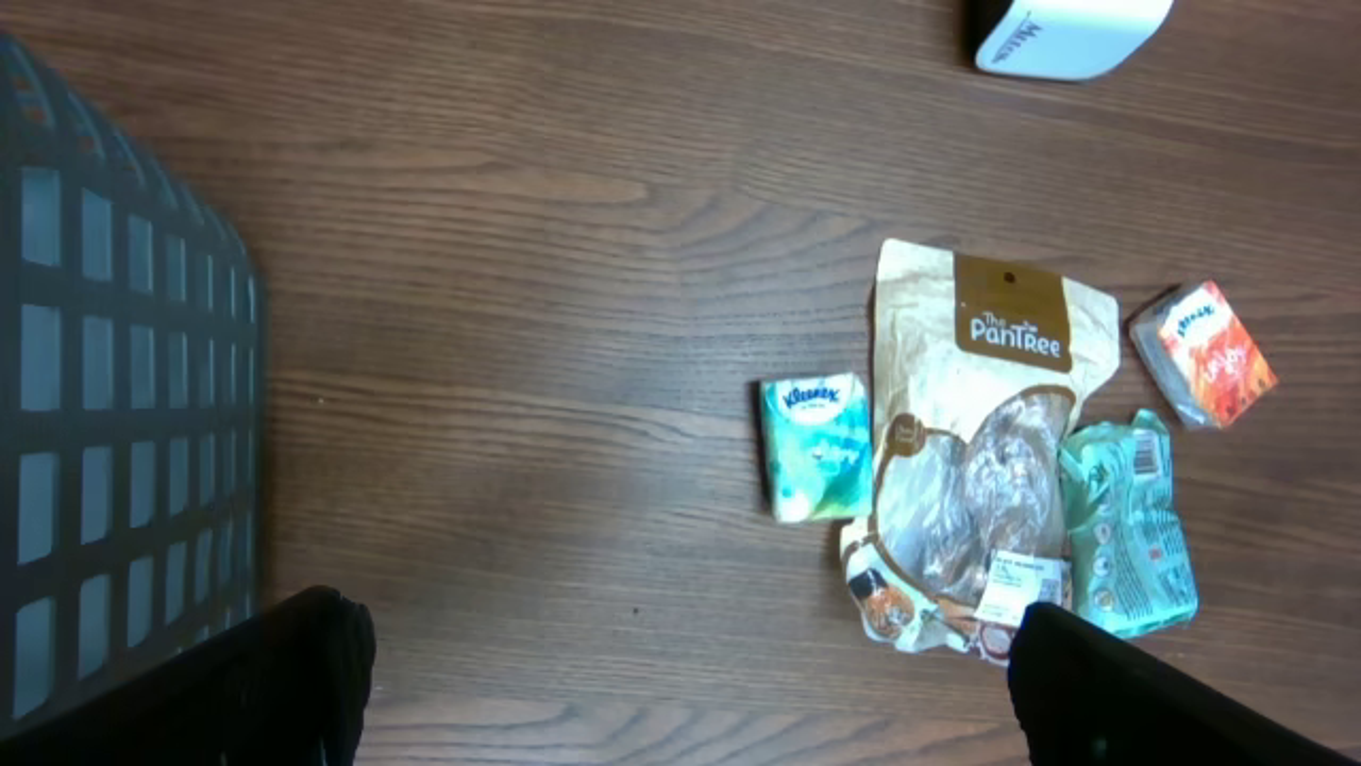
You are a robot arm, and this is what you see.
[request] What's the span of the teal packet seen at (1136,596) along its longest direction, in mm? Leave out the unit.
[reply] 117
